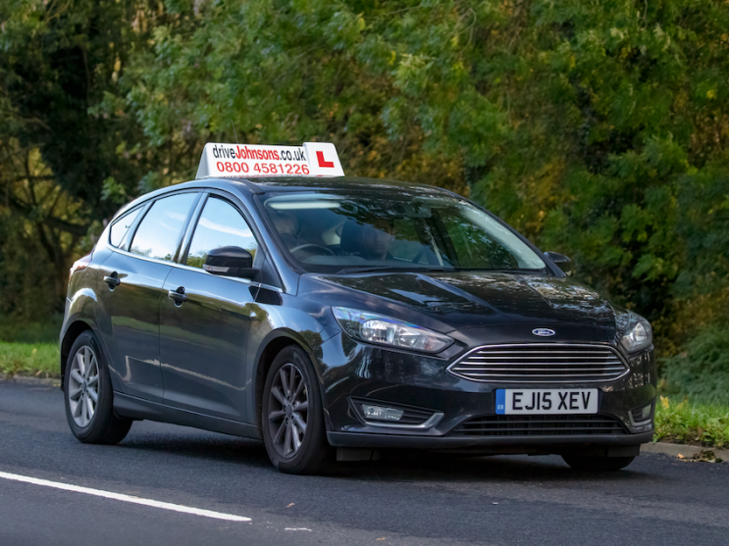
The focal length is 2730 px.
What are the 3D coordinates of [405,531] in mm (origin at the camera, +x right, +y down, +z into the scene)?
(187, 1177, 12397)

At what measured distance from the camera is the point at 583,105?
121 ft

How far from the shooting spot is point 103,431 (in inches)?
764

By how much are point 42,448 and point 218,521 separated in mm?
6216

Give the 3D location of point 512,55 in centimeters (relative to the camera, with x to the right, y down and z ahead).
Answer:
(189, -278, 3484)

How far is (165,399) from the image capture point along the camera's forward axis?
17927 millimetres

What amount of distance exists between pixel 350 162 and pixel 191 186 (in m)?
25.0

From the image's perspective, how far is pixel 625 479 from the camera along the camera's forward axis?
1607 centimetres

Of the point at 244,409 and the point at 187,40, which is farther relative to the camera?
the point at 187,40

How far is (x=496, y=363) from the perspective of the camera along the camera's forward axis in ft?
48.3

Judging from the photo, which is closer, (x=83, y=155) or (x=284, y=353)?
(x=284, y=353)

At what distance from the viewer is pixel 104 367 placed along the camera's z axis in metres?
19.4

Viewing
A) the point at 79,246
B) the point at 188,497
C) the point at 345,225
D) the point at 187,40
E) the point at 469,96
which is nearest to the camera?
the point at 188,497

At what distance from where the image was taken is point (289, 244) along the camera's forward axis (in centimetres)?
1665

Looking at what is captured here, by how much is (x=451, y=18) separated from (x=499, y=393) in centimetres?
1932

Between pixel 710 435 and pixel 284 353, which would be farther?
pixel 710 435

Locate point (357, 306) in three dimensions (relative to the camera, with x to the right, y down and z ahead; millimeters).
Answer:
(-38, 185, 15137)

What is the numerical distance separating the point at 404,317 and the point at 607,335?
124 cm

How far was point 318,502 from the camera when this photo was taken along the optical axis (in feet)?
45.7

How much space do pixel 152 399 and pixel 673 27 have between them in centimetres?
1600

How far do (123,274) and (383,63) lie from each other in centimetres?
1507

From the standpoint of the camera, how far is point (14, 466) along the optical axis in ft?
55.6

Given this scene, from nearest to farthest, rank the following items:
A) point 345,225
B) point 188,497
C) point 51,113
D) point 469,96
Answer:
point 188,497
point 345,225
point 469,96
point 51,113
